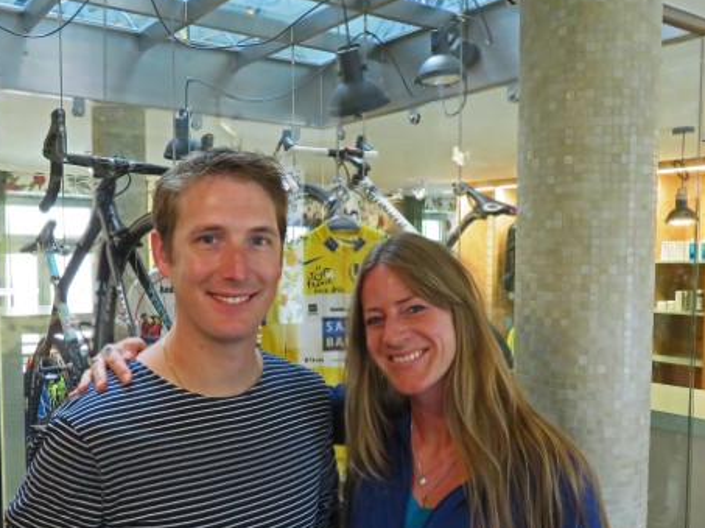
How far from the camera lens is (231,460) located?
1.03 metres

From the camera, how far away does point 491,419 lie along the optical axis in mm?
1086

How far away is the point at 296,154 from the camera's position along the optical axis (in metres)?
2.22

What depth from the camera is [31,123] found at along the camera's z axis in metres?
1.58

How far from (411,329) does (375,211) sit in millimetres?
1187

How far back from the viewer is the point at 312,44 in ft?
7.28

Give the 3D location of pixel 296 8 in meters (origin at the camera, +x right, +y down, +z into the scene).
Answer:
(-0.18, -0.80, 2.21)

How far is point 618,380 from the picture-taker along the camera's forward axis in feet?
4.63

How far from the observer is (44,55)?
1651 mm

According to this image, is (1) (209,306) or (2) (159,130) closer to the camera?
(1) (209,306)

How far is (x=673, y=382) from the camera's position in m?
2.21

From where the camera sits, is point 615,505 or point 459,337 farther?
point 615,505

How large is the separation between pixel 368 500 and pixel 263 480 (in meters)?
0.19

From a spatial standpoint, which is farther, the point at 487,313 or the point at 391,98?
the point at 391,98

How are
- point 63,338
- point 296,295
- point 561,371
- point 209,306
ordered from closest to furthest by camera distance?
point 209,306 < point 561,371 < point 63,338 < point 296,295

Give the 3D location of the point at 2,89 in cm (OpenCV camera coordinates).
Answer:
(-73, -36, 143)

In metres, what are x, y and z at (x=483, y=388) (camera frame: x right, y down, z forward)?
(0.21, 0.20, 1.11)

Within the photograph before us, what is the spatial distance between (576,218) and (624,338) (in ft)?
0.86

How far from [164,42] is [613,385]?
1.46 metres

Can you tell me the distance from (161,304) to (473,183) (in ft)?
4.08

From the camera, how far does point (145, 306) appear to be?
1.80 m

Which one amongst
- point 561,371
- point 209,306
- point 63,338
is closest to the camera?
point 209,306

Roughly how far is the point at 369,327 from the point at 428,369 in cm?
13
